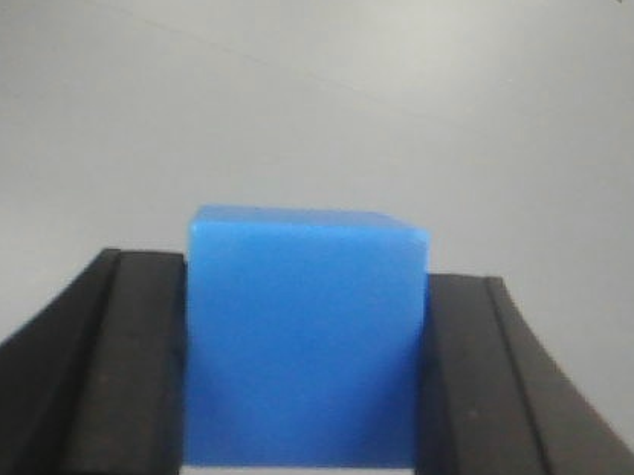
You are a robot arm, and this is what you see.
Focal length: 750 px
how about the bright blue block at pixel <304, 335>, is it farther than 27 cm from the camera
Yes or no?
No
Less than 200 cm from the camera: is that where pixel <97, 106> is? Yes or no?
Yes
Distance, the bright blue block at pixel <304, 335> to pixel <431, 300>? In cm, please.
I get 1.9 cm.
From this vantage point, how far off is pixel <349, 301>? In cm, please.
It's about 10.8 cm away.
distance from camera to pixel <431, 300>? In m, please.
Looks like 0.108 m.
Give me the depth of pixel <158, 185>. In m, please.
It's roughly 1.275 m from the lens.
